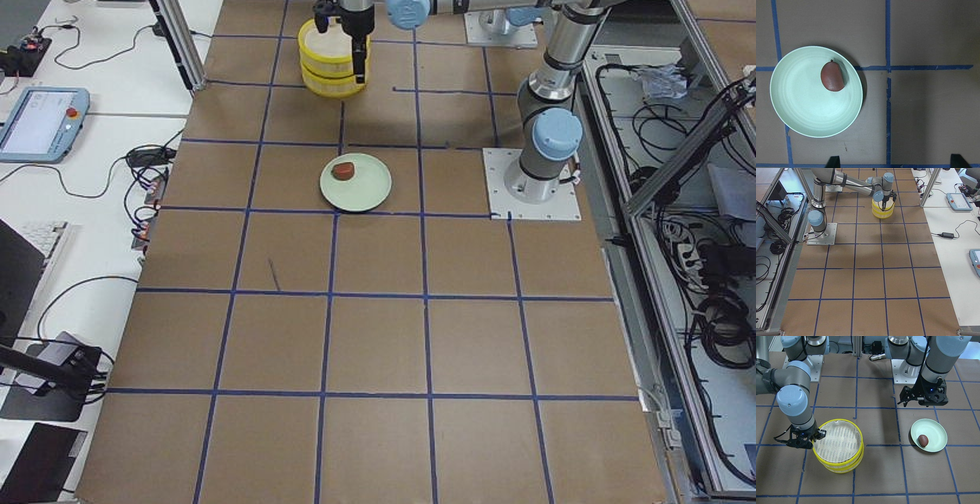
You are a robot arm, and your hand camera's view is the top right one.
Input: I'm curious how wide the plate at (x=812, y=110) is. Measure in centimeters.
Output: Around 19.8 cm
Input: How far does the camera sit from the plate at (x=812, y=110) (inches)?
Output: Around 16.6 in
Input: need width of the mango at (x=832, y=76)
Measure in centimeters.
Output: Around 4.2 cm
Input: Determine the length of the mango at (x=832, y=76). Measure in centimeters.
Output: Around 6.0 cm
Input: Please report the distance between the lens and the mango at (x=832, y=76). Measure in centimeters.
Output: Around 36.5 cm
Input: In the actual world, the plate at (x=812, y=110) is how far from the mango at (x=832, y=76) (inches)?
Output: Around 4.4 in
